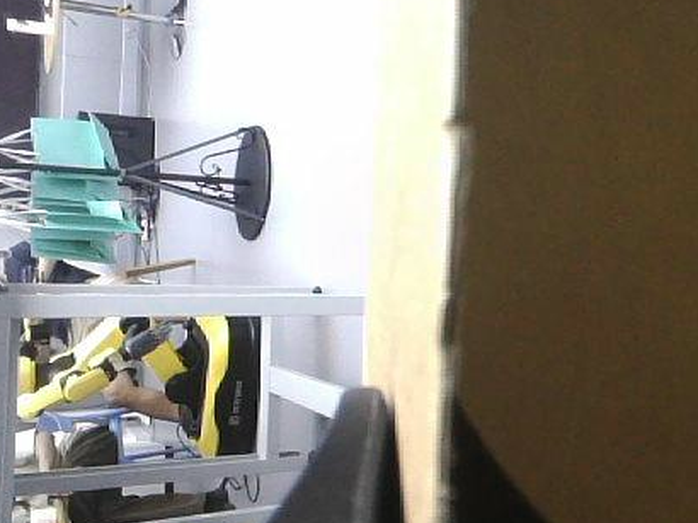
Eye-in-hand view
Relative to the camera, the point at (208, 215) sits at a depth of 4.400 metres.
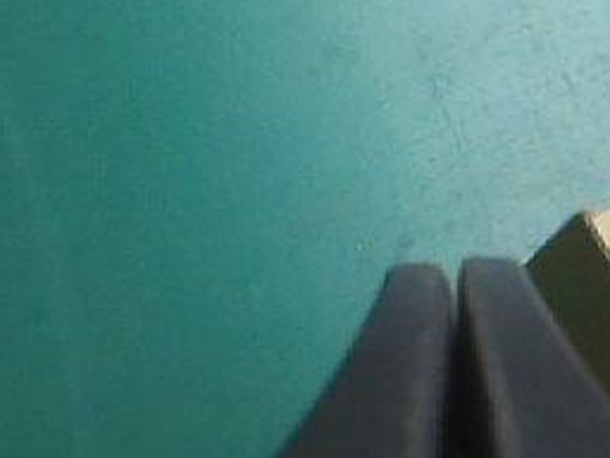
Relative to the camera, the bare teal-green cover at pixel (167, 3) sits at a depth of 0.464 metres.
